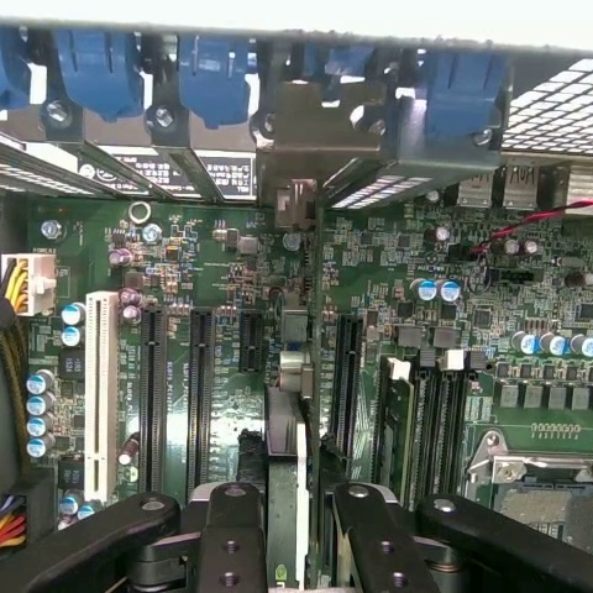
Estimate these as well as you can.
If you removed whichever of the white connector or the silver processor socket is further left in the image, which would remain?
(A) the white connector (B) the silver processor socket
(B)
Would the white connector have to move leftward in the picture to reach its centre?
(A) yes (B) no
(B)
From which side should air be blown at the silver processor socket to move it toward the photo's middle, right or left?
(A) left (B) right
(B)
